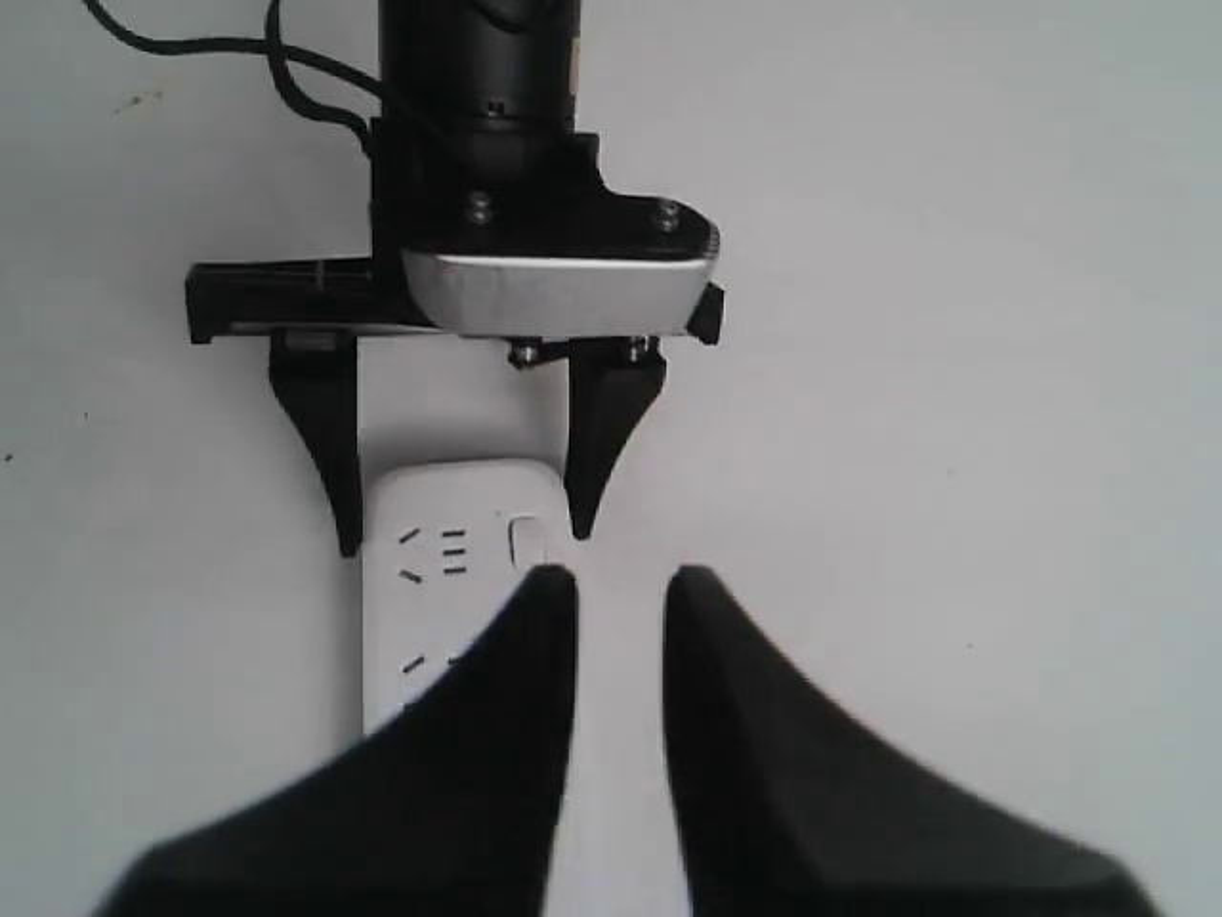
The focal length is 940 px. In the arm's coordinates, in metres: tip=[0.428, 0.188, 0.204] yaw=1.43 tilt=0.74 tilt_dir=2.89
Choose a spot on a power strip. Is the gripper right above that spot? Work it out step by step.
Power strip: at (455, 535)
Spot straight below the gripper: (531, 751)
Gap right in the picture ≈ -0.030 m
Gap up in the picture ≈ 0.068 m
Picture right, in the arm's axes = (cos(yaw), sin(yaw)) = (cos(1.43), sin(1.43)) = (0.140, 0.990)
Picture up, in the arm's axes = (-sin(yaw), cos(yaw)) = (-0.990, 0.140)
Move = gap right × picture right + gap up × picture up = -0.030 × (0.140, 0.990) + 0.068 × (-0.990, 0.140) = (-0.072, -0.020) m
Goal = tip + move = (0.428, 0.188) + (-0.072, -0.020) = (0.356, 0.168) m
Length of the move = √((-0.072)² + (-0.020)²) = 0.075 m
Lined up (within 0.02 m)? 0.075 ≥ 0.02, so no
